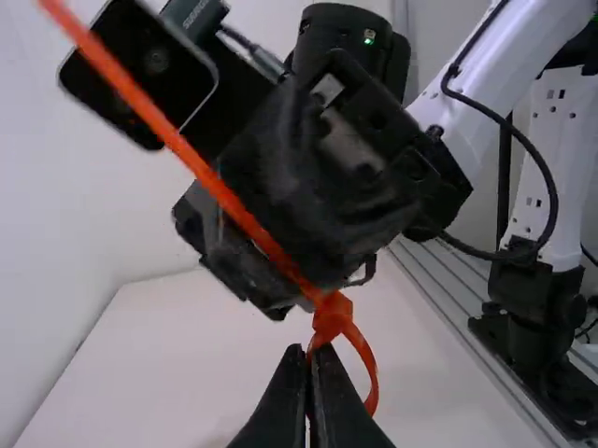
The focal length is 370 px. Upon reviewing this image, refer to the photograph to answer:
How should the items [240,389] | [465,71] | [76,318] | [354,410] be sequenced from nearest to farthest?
[354,410] < [465,71] < [240,389] < [76,318]

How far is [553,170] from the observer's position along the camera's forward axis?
1.159 feet

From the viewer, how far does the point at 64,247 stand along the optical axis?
0.751 metres

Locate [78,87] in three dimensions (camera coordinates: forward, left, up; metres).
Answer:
(0.125, 0.079, 0.049)

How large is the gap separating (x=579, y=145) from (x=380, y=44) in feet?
0.815

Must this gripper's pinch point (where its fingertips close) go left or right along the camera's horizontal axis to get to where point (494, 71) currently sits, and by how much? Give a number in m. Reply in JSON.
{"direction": "right", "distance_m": 0.138}

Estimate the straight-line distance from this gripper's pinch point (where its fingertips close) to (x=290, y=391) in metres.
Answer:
0.028

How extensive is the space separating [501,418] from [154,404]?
472 mm

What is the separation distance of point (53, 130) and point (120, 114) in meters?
0.836

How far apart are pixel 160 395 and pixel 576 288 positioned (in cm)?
56.8

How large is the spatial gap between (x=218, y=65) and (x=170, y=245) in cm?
85.3

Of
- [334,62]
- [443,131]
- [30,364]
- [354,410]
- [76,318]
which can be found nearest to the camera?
[354,410]

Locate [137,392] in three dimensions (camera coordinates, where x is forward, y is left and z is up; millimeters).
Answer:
(565, 265, -258)

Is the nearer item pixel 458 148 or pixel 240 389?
pixel 458 148

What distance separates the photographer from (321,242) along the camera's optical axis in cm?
13.0

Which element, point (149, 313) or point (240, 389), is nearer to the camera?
point (240, 389)

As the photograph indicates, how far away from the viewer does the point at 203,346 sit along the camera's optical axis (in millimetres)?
647

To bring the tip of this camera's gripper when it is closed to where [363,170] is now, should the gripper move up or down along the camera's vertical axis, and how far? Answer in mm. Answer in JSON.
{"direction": "up", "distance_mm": 55}

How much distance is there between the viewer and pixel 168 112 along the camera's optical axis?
0.137 m

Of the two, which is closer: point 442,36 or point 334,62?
point 334,62

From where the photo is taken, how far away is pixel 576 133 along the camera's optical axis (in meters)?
0.335

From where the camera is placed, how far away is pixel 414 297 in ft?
2.268

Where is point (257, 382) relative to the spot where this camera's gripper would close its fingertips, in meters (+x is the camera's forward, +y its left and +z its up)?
(0.454, 0.075, -0.199)

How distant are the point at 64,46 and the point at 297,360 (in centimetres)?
92.5

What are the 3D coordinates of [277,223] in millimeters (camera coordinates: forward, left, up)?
(126, 10, 1)

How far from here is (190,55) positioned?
0.131m

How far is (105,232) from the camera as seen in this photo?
0.886 meters
